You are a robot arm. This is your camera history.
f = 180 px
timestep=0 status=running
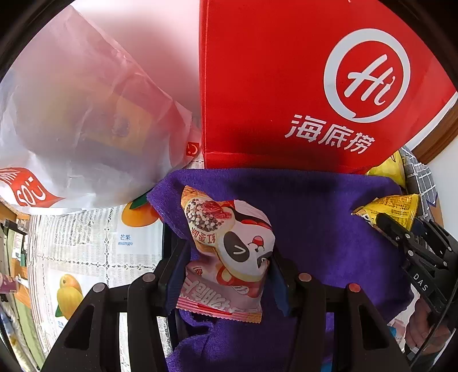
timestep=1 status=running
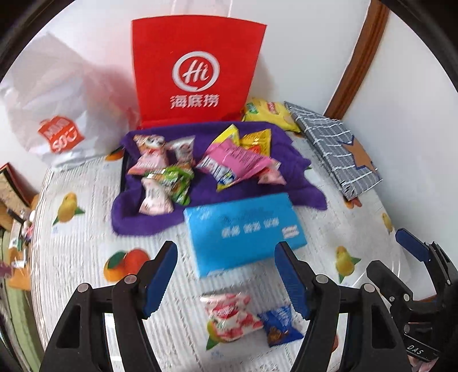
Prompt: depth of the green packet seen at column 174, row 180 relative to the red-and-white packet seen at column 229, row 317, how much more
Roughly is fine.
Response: approximately 6 cm

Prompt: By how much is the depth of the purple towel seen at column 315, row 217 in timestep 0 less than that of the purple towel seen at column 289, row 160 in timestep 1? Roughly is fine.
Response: 15 cm

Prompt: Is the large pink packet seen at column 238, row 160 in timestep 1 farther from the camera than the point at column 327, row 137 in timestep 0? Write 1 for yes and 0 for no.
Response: 1

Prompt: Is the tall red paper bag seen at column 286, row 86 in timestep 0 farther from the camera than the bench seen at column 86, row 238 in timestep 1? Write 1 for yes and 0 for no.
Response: 0

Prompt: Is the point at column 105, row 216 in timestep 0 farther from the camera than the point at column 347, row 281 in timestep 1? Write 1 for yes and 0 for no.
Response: 0

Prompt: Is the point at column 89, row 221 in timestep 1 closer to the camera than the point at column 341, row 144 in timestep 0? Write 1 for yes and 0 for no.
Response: 0

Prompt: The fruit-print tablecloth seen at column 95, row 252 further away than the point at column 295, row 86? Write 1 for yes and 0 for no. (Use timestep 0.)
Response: 1

